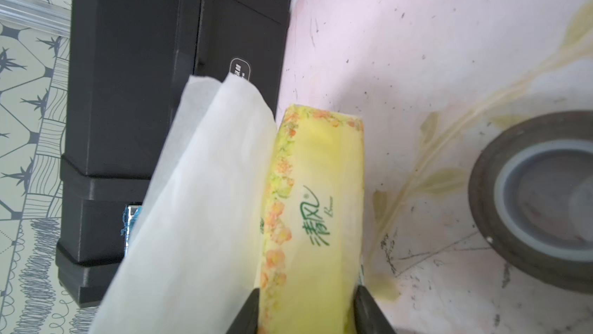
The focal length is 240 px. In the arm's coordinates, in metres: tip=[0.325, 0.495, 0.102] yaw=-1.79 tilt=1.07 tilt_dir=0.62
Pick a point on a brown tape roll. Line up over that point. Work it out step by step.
Brown tape roll: at (570, 199)
Going straight down, the gripper lands at: (417, 270)
Offset right in the image ≈ 0.067 m
Offset up in the image ≈ 0.039 m
Image right, in the arm's axes = (cos(yaw), sin(yaw)) = (cos(-1.79), sin(-1.79)) = (-0.217, -0.976)
Image up, in the arm's axes = (-sin(yaw), cos(yaw)) = (0.976, -0.217)
Move = offset right × image right + offset up × image up = 0.067 × (-0.217, -0.976) + 0.039 × (0.976, -0.217) = (0.024, -0.074) m
Target = tip + move = (0.325, 0.495) + (0.024, -0.074) = (0.349, 0.421) m
Length of the move = √(0.024² + (-0.074)²) = 0.078 m
Already lined up (within 0.02 m)? 0.078 ≥ 0.02, so no
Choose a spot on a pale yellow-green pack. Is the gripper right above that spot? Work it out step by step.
Pale yellow-green pack: at (311, 221)
Going straight down, the gripper lands at: (417, 270)
Offset right in the image ≈ 0.012 m (measured parallel to the ground, though from here the point appears left of the landing spot)
Offset up in the image ≈ 0.029 m
Image right, in the arm's axes = (cos(yaw), sin(yaw)) = (cos(-1.79), sin(-1.79)) = (-0.217, -0.976)
Image up, in the arm's axes = (-sin(yaw), cos(yaw)) = (0.976, -0.217)
Move = offset right × image right + offset up × image up = 0.012 × (-0.217, -0.976) + 0.029 × (0.976, -0.217) = (0.026, -0.018) m
Target = tip + move = (0.325, 0.495) + (0.026, -0.018) = (0.351, 0.477) m
Length of the move = √(0.026² + (-0.018)²) = 0.032 m
Lined up (within 0.02 m)? 0.032 ≥ 0.02, so no
